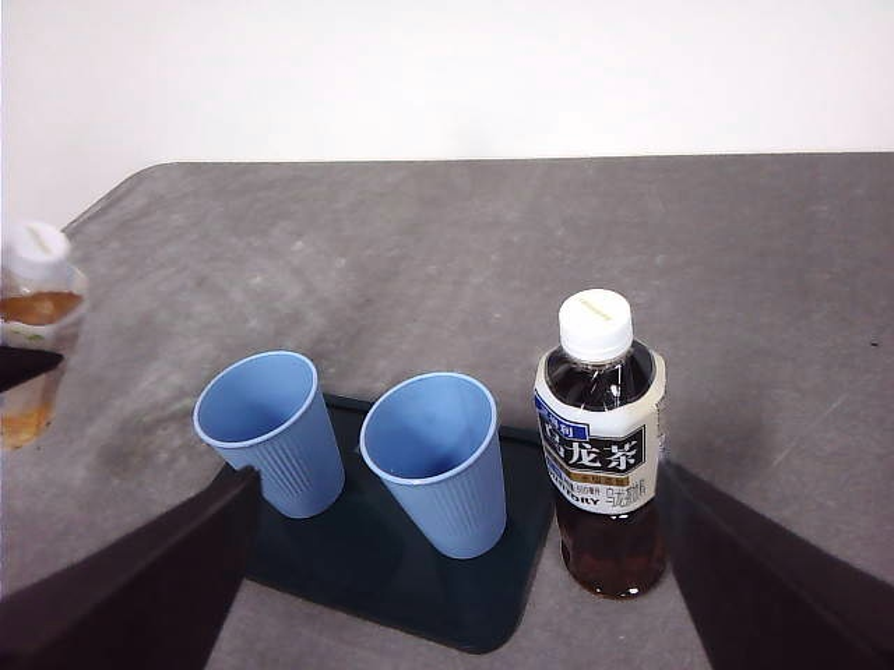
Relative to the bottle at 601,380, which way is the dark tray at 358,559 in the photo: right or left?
Left

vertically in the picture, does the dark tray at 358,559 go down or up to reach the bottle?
Up

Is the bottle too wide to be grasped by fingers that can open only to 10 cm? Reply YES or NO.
NO

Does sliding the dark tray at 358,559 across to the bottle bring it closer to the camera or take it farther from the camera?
Closer

